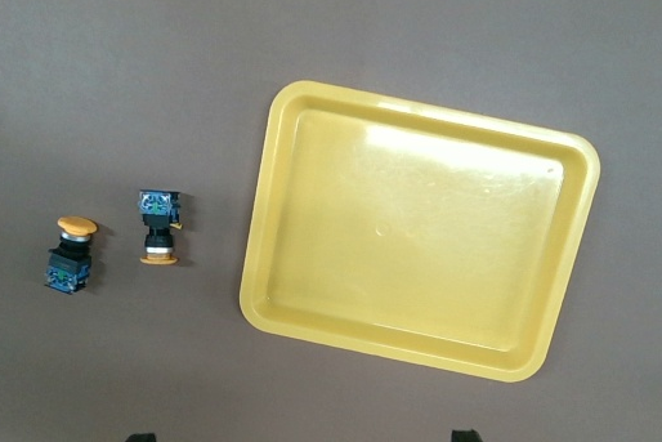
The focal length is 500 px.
Report the depth value at the yellow tray.
approx. 53.5 centimeters
check: width of the yellow tray < 80 centimeters? Yes or no?
yes
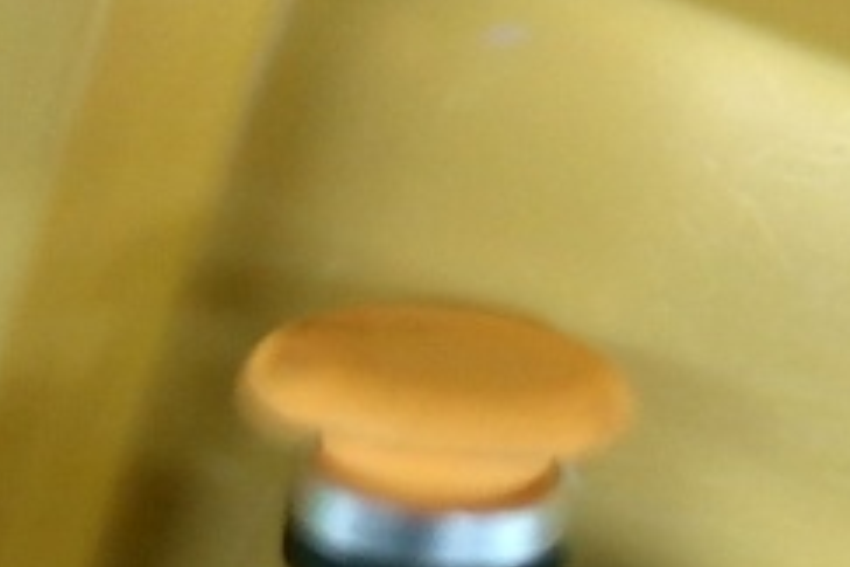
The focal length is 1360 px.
Report the depth value at the orange-topped button.
approx. 12.8 centimeters
check: width of the orange-topped button < 6 centimeters? Yes or no?
yes
